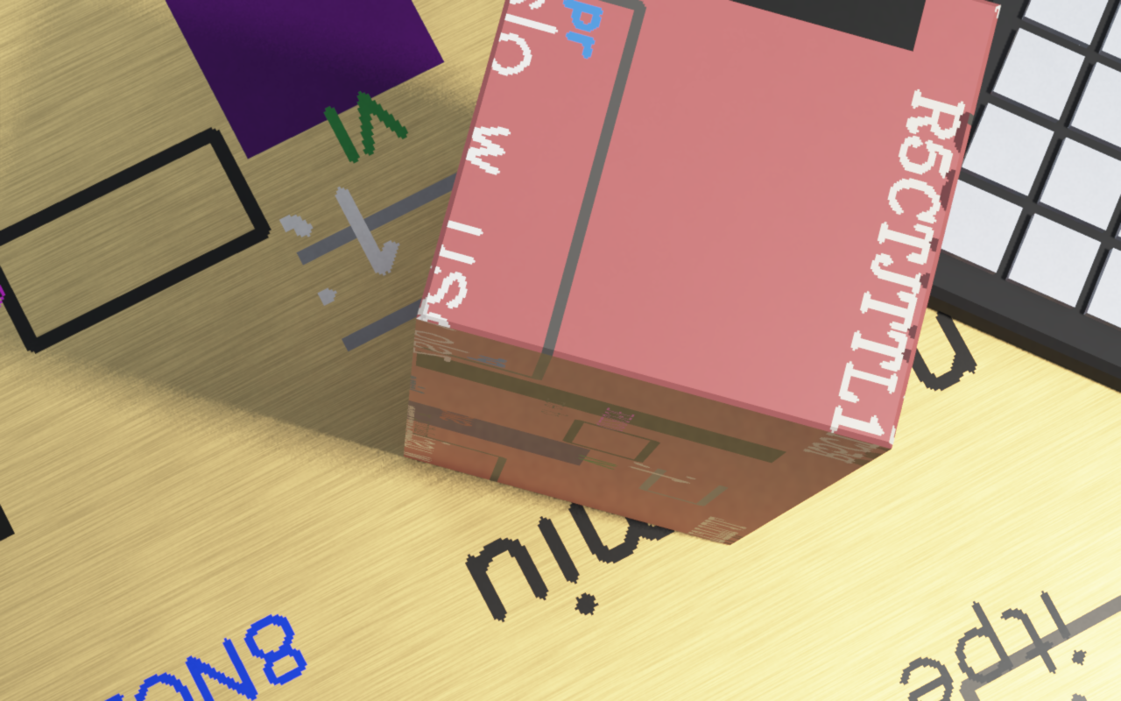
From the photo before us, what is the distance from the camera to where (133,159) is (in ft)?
1.929

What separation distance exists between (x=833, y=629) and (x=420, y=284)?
0.120m

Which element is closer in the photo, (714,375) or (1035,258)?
(714,375)

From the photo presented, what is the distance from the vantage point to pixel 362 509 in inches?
22.81

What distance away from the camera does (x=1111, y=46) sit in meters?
0.590

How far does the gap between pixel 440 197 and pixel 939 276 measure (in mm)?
113

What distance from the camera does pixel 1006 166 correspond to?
584 mm

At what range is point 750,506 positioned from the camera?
0.508m

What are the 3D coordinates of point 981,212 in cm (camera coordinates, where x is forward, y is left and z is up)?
(58.2, -9.3, 3.1)

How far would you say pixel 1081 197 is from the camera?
58.4 cm

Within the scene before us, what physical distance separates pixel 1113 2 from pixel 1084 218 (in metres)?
0.052

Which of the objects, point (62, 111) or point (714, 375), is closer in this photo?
point (714, 375)

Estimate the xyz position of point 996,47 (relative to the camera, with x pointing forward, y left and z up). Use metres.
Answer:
(0.591, -0.098, 0.068)

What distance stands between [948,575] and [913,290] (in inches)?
7.68

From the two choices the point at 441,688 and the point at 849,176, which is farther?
the point at 441,688

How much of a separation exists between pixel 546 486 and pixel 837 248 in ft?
0.573

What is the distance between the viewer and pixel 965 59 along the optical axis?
16.13 inches

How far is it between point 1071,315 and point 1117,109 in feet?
0.157

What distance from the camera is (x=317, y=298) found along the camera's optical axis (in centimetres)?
58.6

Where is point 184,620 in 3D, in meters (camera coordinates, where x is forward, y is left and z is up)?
(0.573, 0.082, -0.059)

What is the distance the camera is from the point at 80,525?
1.885 ft
